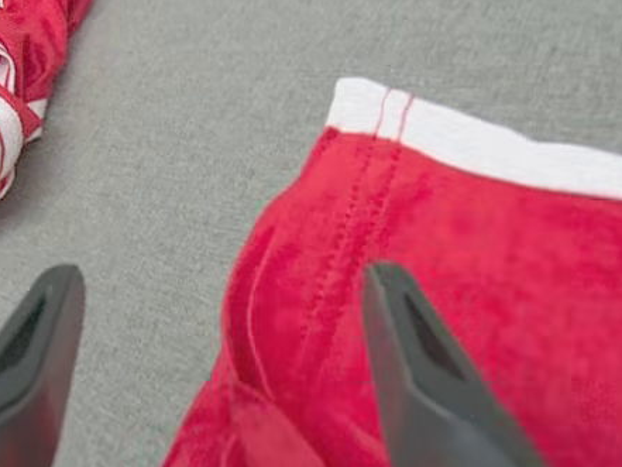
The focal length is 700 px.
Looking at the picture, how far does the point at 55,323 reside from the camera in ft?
0.285

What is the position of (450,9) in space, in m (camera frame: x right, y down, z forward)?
(0.050, -0.082, 0.263)

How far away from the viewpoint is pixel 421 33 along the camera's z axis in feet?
0.861

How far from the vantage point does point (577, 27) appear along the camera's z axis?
0.763ft

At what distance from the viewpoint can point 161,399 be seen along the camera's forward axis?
217 mm

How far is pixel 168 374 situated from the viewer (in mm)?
221

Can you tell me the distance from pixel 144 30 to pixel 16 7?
8.0 centimetres

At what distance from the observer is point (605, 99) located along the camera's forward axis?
212 millimetres

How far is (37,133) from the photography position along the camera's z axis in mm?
320

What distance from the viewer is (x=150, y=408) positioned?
0.217 metres

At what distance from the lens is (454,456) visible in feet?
0.259

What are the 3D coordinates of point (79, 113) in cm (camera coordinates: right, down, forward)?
(-11.5, -6.0, 33.5)

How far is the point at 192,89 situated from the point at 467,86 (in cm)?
12.5

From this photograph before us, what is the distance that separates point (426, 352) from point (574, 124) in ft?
0.455

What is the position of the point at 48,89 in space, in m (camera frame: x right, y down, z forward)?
(-0.139, -0.076, 0.353)
